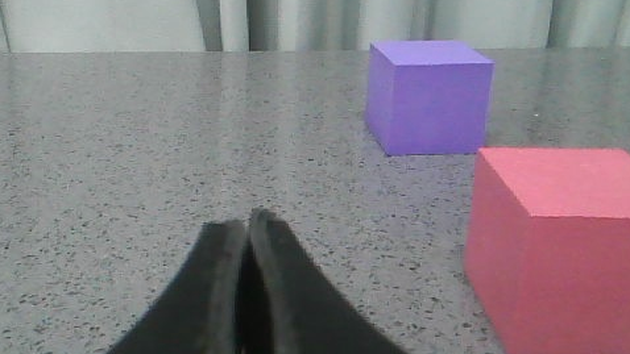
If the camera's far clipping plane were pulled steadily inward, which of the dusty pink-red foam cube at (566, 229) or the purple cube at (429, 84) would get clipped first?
the purple cube
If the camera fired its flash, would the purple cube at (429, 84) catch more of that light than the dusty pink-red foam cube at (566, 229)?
no
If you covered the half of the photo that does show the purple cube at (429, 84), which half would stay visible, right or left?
left
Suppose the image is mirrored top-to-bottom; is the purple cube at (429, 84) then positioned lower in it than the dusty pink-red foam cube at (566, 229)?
yes
